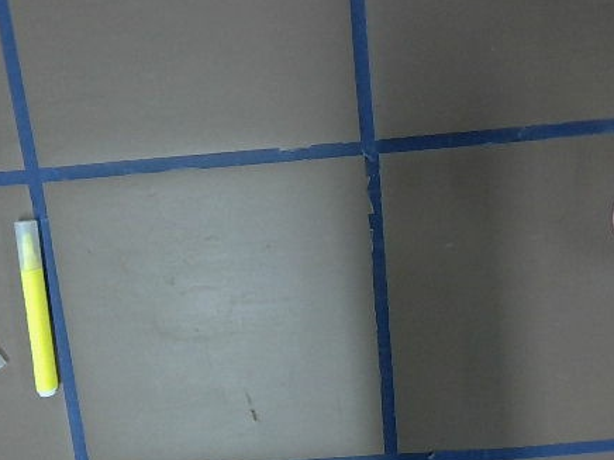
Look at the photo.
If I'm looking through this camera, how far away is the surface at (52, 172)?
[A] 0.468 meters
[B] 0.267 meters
A
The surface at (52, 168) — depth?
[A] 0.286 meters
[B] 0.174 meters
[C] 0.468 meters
C
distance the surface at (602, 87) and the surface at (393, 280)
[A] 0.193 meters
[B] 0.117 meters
A
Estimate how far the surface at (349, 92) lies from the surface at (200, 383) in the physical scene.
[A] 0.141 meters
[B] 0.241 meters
B
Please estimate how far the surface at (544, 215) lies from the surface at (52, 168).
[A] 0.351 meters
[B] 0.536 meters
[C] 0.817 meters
A
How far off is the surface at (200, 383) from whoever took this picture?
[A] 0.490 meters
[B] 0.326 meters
A
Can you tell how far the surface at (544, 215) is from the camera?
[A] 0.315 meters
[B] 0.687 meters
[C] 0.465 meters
C
